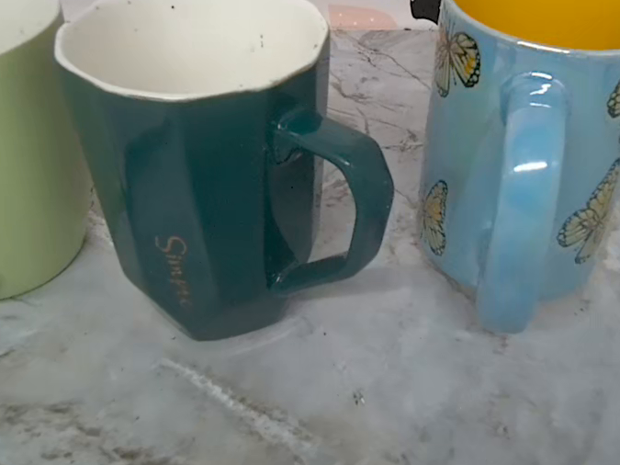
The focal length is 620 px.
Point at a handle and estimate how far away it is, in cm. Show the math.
Location: (535, 99)
Opposite edges: (505, 333), (540, 73)
Apparent size = sqrt((540 - 505)^2 + (333 - 73)^2) = 262 px
Actual size ≈ 8.3 cm
Depth = focal length * actual size / apparent size = 620 * 8.3 / 262 = 19.6 cm
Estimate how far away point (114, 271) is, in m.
0.270
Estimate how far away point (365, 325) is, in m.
0.255
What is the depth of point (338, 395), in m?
0.229
